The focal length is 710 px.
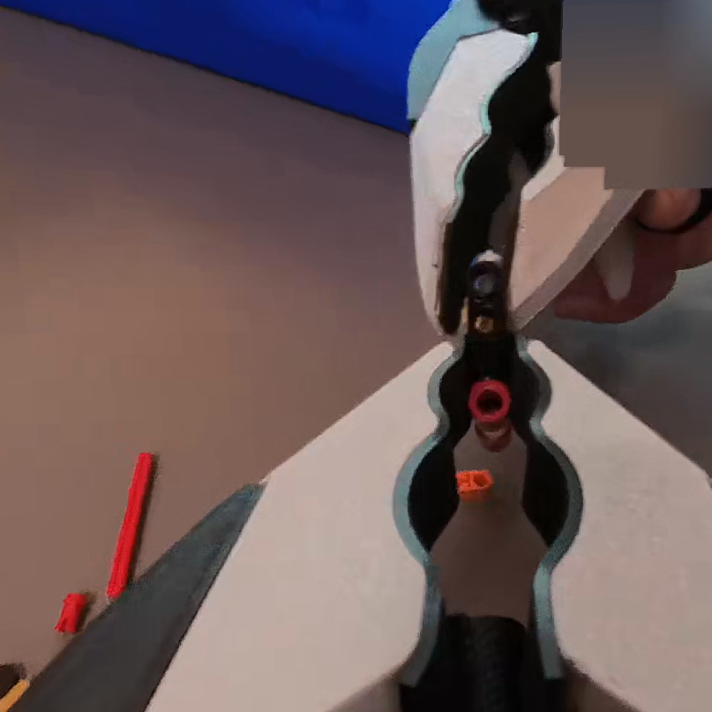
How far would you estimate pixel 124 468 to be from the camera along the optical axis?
0.790 feet

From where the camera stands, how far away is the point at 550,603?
0.237ft

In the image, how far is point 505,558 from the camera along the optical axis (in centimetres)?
21.9

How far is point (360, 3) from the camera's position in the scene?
1.100ft

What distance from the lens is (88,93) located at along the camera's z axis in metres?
0.39
